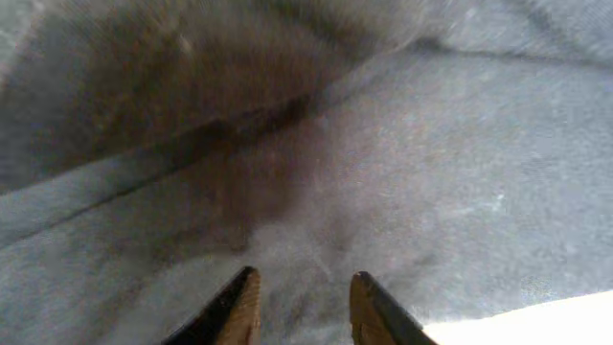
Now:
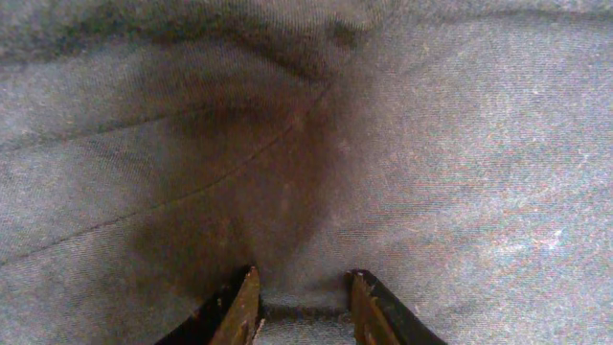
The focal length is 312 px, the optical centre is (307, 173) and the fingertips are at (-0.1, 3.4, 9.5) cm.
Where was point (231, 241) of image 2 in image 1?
[226, 205]
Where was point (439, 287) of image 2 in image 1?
[405, 243]
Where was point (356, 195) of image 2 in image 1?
[336, 165]
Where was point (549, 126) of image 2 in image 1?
[495, 107]
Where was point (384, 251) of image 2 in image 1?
[361, 215]
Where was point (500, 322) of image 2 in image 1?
[453, 271]
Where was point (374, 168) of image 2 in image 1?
[351, 141]
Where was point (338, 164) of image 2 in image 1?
[318, 137]
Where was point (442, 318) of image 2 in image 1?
[407, 269]
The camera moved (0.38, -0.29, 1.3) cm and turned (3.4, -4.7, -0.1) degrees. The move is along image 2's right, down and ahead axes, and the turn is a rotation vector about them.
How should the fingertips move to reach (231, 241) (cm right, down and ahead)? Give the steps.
In image 1: (226, 205)
Lens distortion: small
Corrected for the turn = (226, 205) rotated by (-3.4, 4.7, 0.1) degrees = (252, 223)
Disparity in x = 252 - 231 = 21 px
Pixels from centre = 252 - 307 = -55 px
Depth = (focal length * move right - pixels from centre * move ahead) / disparity = (312 * 0.38 - (-55) * 1.3) / 21 = (118.56 - (-71.5)) / 21 = 190.06 / 21 = 9.1 cm
Right of the camera = (x - centre x) * depth / focal length = (231 - 307) * 9.1 / 312 = -2.2 cm
Down from the camera = (y - centre y) * depth / focal length = (241 - 173) * 9.1 / 312 = 2.0 cm
From the fingertips = (right, down, depth) - fingertips = (-2.2, 2.0, 9.1) - (-0.1, 3.4, 9.5) = (-2.1, -1.4, -0.4) cm
Between the fingers? maybe
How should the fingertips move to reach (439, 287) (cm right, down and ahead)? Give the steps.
In image 1: (405, 243)
Lens distortion: small
Corrected for the turn = (405, 243) rotated by (-3.4, 4.7, 0.1) degrees = (436, 265)
Disparity in y = 265 - 287 = -22 px
Pixels from centre = 265 - 173 = 92 px
Depth = (focal length * move down - pixels from centre * move ahead) / disparity = (312 * (-0.29) - 92 * 1.3) / (-22) = (-90.48 - 119.6) / (-22) = -210.08 / (-22) = 9.5 cm
Right of the camera = (x - centre x) * depth / focal length = (439 - 307) * 9.5 / 312 = 4.0 cm
Down from the camera = (y - centre y) * depth / focal length = (287 - 173) * 9.5 / 312 = 3.5 cm
From the fingertips = (right, down, depth) - fingertips = (4.0, 3.5, 9.5) - (-0.1, 3.4, 9.5) = (4.1, 0.1, 0.0) cm
Between the fingers? maybe
